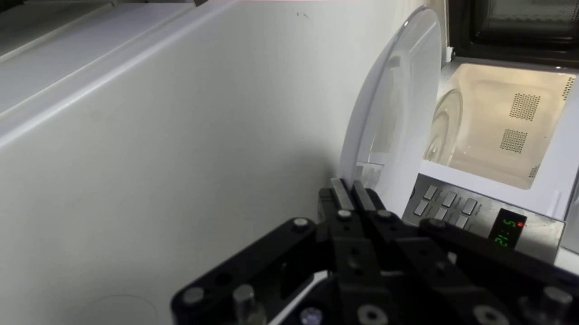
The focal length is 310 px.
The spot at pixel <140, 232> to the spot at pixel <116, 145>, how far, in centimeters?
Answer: 7 cm.
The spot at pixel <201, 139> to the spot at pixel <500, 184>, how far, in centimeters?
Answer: 38 cm.
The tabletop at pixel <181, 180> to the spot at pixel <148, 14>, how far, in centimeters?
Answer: 18 cm.
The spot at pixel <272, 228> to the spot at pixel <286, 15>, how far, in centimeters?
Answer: 24 cm.
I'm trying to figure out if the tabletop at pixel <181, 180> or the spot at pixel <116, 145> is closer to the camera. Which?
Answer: The spot at pixel <116, 145>.
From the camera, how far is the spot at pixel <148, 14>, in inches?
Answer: 12 in.
